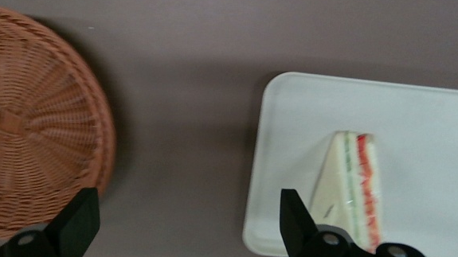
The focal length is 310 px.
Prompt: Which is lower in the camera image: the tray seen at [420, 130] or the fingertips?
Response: the fingertips

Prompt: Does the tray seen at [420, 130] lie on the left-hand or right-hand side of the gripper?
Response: right

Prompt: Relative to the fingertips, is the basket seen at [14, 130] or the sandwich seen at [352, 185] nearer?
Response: sandwich

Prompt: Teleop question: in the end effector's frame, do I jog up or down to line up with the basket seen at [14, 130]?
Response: down

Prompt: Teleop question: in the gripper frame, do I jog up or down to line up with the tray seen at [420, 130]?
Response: down

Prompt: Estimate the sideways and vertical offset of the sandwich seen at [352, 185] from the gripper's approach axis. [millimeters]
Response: right: 174 and down: 87

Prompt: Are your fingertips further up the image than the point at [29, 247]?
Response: yes

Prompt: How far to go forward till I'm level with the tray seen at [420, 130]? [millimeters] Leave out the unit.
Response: 230

